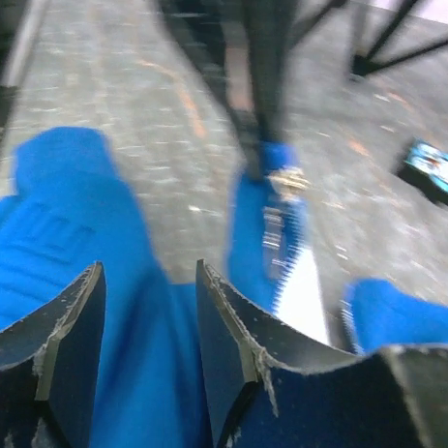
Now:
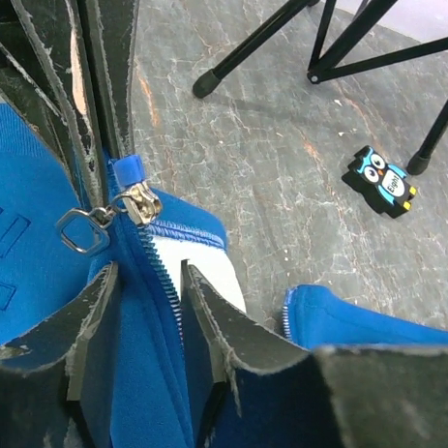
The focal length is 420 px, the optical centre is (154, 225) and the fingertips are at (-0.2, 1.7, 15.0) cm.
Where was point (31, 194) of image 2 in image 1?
[91, 206]
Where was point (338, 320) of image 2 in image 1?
[403, 315]
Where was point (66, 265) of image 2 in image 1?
[126, 268]
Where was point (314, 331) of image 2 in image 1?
[378, 326]
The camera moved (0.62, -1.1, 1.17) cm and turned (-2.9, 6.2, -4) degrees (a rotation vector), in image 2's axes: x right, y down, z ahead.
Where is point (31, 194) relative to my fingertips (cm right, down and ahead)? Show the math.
Same point in image 1: (91, 206)
Lens distortion: small
Without the rotation = (91, 206) rotated by (2.9, -6.2, 4) degrees = (46, 178)
Parallax in y = 178 − 194 = -16 px
Pixels from centre = 178 − 225 = -47 px
Depth = (focal length × move down − pixels from centre × move ahead) ÷ parallax = (420 × (-1.1) − (-47) × 1.17) ÷ (-16) = (-462 − (-54.99)) ÷ (-16) = -407.01 ÷ (-16) = 25.4 cm
Right of the camera = (x − centre x) × depth ÷ focal length = (31 − 154) × 25.4 ÷ 420 = -7.4 cm
Down from the camera = (y − centre y) × depth ÷ focal length = (194 − 225) × 25.4 ÷ 420 = -1.9 cm
From the fingertips = (right, down, depth) − fingertips = (-7.4, -1.9, 25.4) − (-0.2, 1.7, 15.0) = (-7.2, -3.6, 10.4) cm
Between the fingers? no
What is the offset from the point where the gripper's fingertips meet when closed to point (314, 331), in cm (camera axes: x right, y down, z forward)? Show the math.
Same point in image 1: (378, 326)
Lens distortion: small
Without the rotation = (378, 326) rotated by (2.9, -6.2, 4) degrees = (314, 312)
Parallax in y = 312 − 331 = -19 px
Pixels from centre = 312 − 225 = 87 px
Depth = (focal length × move down − pixels from centre × move ahead) ÷ parallax = (420 × (-1.1) − 87 × 1.17) ÷ (-19) = (-462 − 101.79) ÷ (-19) = -563.79 ÷ (-19) = 29.7 cm
Right of the camera = (x − centre x) × depth ÷ focal length = (314 − 154) × 29.7 ÷ 420 = 11.3 cm
Down from the camera = (y − centre y) × depth ÷ focal length = (331 − 225) × 29.7 ÷ 420 = 7.5 cm
From the fingertips = (right, down, depth) − fingertips = (11.3, 7.5, 29.7) − (-0.2, 1.7, 15.0) = (11.5, 5.8, 14.7) cm
Between the fingers? no
